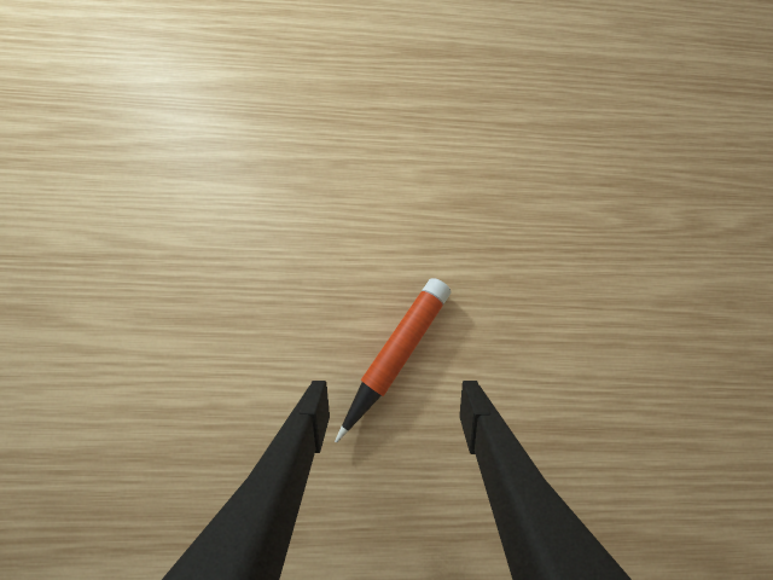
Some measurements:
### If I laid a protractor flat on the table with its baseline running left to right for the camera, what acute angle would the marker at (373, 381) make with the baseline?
55°

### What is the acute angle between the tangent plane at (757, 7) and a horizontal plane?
0°

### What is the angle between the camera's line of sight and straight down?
14°

